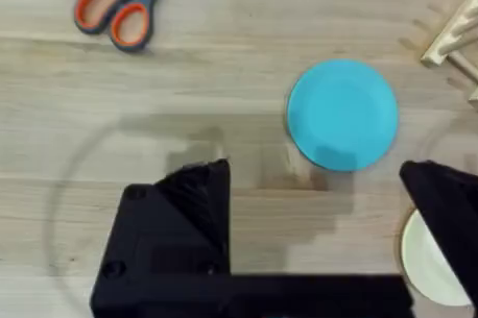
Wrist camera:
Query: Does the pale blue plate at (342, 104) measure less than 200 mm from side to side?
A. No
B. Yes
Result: B
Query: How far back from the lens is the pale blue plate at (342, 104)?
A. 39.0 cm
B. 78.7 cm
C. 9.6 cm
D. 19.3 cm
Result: A
